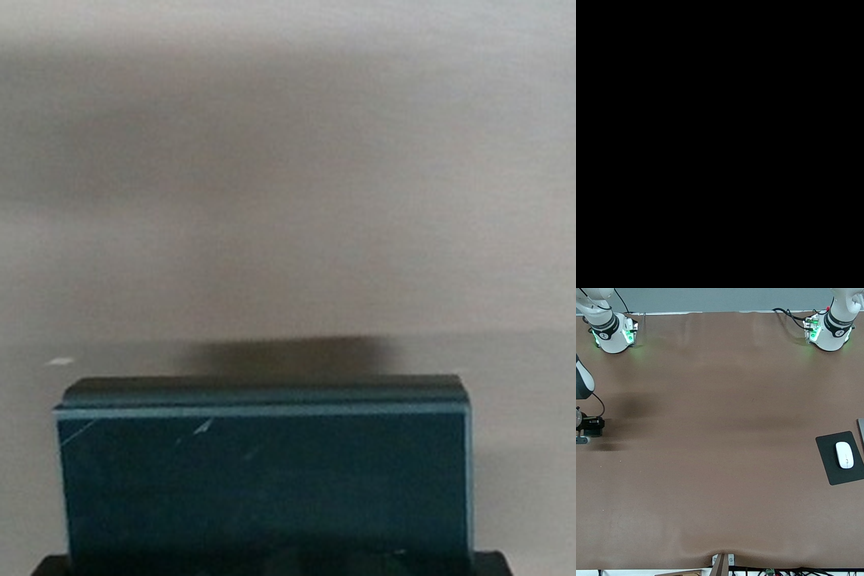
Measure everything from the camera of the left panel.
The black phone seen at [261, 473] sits 12.8 centimetres from the camera.
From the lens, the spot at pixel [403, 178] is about 15.7 centimetres away.
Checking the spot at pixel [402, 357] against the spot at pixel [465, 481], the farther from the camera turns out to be the spot at pixel [402, 357].
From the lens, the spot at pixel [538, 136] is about 15.4 centimetres away.
